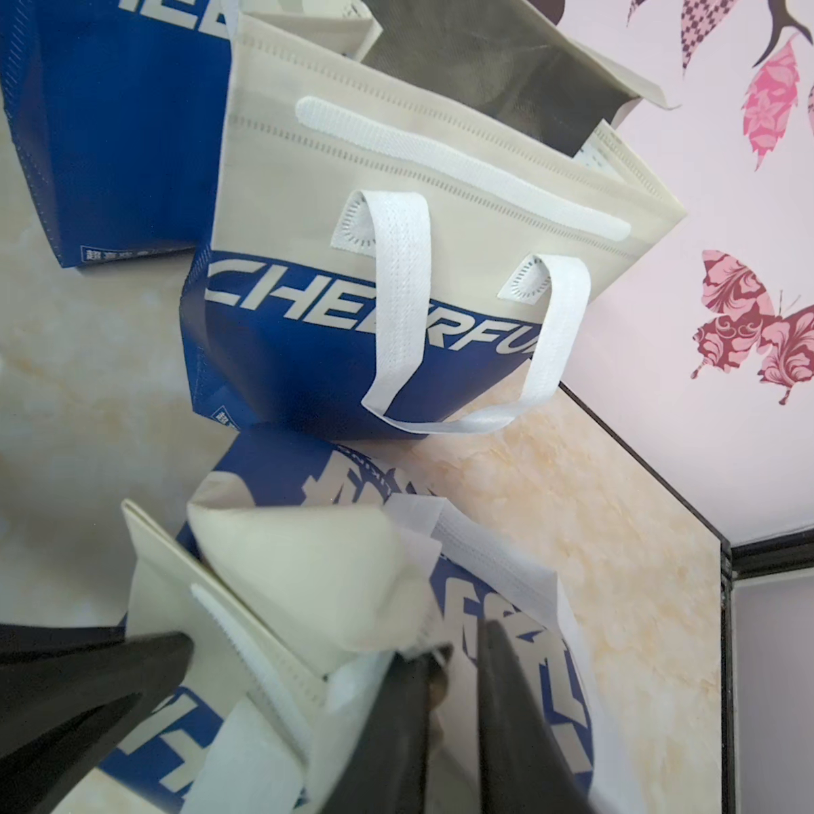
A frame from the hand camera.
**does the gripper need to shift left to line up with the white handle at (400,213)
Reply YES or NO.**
YES.

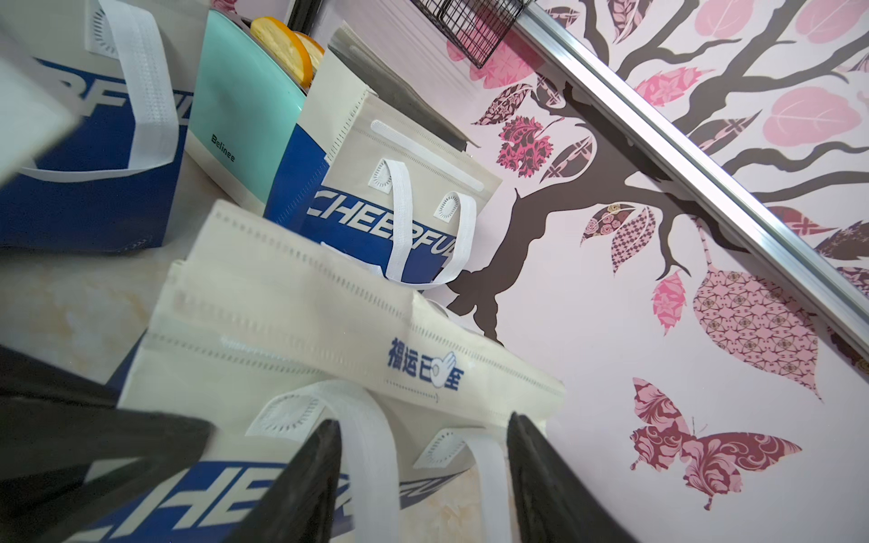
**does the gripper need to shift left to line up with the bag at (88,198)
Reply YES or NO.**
YES.

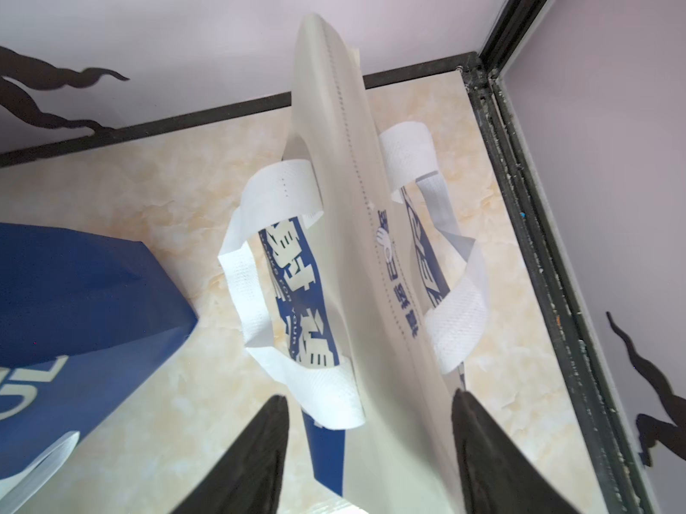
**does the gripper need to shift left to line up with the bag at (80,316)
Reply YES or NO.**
YES.

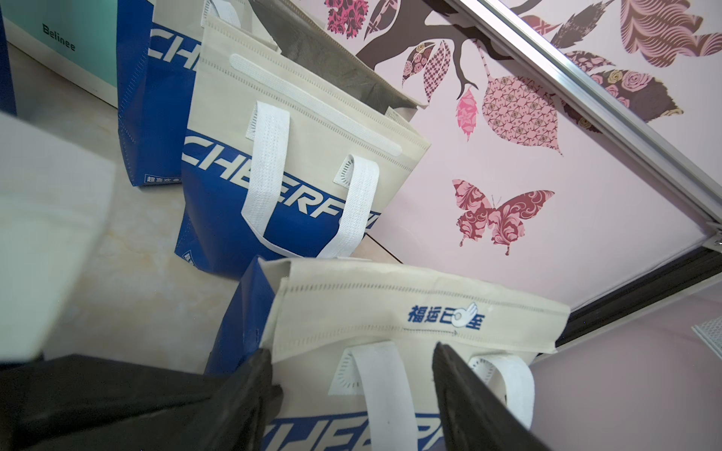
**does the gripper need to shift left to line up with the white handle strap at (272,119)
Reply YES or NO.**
YES.

